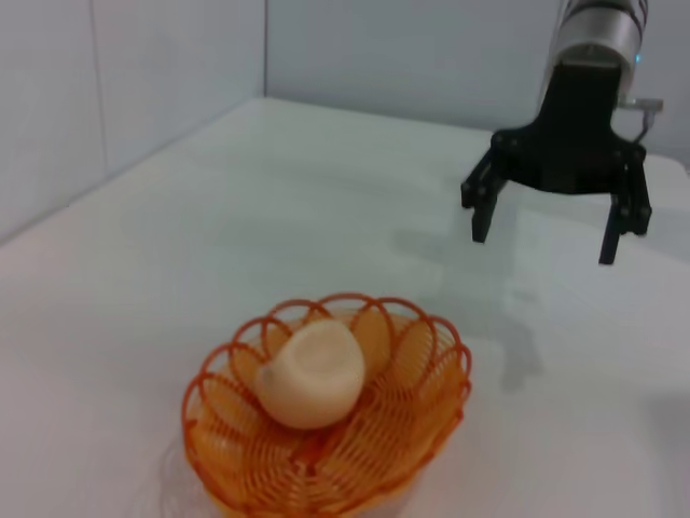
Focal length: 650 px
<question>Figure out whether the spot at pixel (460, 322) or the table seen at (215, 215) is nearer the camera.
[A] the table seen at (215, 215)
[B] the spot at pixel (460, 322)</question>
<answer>B</answer>
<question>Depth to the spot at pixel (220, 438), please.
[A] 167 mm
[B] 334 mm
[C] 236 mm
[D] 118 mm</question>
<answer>B</answer>
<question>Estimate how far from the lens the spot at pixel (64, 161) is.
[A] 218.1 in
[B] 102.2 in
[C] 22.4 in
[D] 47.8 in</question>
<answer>C</answer>
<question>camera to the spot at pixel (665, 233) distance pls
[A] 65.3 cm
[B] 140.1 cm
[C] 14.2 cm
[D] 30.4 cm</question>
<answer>A</answer>
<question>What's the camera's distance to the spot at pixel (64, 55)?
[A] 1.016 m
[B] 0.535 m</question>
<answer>B</answer>
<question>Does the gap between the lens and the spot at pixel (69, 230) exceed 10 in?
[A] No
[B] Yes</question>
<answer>B</answer>
